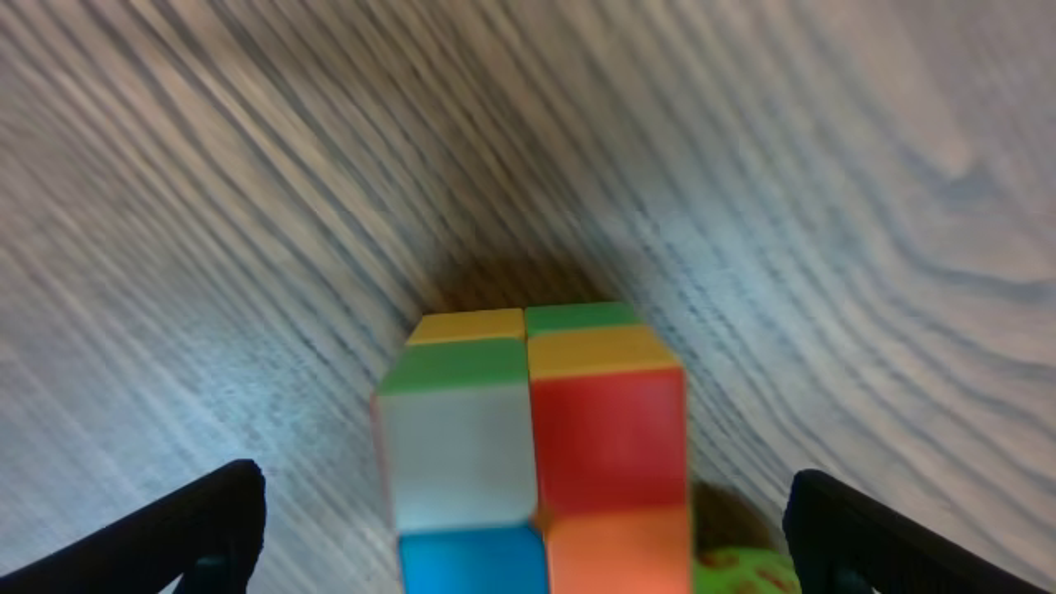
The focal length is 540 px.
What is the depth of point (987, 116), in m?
0.127
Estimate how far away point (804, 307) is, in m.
0.134
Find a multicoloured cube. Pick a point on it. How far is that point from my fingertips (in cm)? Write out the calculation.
Where the fingertips would meet: at (524, 488), depth ≈ 9.5 cm
Multicoloured cube: at (530, 398), depth ≈ 8.3 cm
Forward = object depth − fingertip depth = 8.3 − 9.5 = -1.2 cm
Right of the fingertips ≈ 0.1 cm
Down from the fingertips ≈ -1.8 cm
Total distance = √(forward² + right² + down²) = √((-1.2)² + 0.1² + (-1.8)²) = 2.2 cm
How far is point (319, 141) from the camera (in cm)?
12.3
